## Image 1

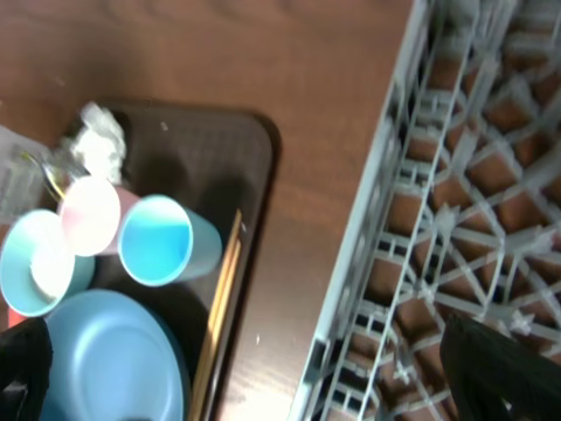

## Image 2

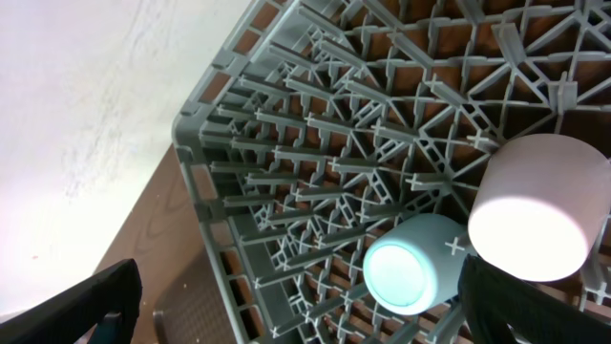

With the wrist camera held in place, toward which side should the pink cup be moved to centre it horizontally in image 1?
Right.
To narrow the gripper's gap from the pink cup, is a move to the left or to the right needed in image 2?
Right.
